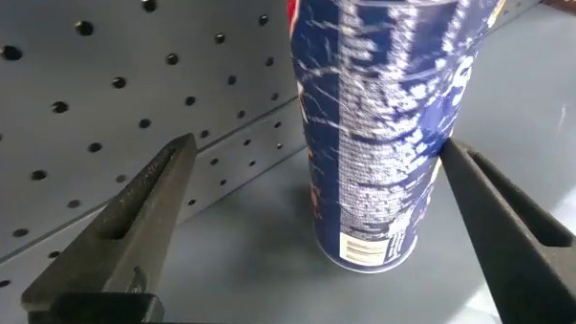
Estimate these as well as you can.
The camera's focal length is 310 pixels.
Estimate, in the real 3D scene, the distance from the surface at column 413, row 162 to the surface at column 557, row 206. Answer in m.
0.181
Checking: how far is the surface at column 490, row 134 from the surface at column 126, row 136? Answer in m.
0.272
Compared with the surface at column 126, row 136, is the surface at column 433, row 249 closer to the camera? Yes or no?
no
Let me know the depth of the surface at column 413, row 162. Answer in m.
0.114
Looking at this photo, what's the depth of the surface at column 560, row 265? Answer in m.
0.071
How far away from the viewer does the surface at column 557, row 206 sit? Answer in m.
0.216
